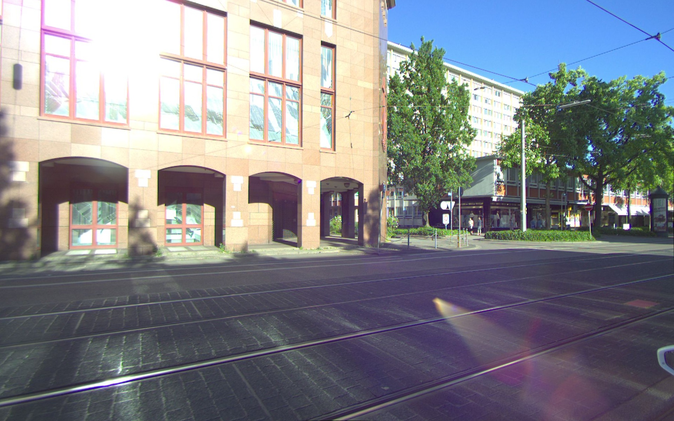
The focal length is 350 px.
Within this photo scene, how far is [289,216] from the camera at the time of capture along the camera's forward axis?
79.4 ft

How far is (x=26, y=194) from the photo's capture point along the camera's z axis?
11966 millimetres

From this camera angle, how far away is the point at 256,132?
641 inches

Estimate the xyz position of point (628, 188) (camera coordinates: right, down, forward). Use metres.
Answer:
(39.76, -3.19, 47.63)

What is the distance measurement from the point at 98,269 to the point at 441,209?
3144 cm

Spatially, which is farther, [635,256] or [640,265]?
[635,256]

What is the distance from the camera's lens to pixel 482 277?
773 centimetres

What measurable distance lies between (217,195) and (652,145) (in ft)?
143

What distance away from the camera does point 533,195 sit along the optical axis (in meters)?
41.6

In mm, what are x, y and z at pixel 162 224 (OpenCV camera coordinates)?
(-8722, 545, 17012)

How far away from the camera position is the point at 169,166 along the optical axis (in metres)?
17.0

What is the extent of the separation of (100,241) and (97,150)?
4399 millimetres

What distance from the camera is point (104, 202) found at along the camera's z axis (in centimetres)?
1588

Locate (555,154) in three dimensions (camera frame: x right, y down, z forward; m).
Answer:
(20.94, -5.47, 33.55)

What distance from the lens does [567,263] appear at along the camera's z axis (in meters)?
10.2

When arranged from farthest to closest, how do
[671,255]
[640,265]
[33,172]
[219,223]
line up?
[219,223], [671,255], [33,172], [640,265]

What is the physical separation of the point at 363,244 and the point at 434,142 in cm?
2190

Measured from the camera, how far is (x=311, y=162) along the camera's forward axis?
17562mm

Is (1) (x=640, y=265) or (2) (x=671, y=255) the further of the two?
(2) (x=671, y=255)

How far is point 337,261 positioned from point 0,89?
1261 centimetres

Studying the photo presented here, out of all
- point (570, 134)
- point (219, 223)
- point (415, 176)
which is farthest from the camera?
point (415, 176)

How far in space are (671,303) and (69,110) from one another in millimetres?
17649

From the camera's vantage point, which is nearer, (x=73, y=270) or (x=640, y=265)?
(x=73, y=270)
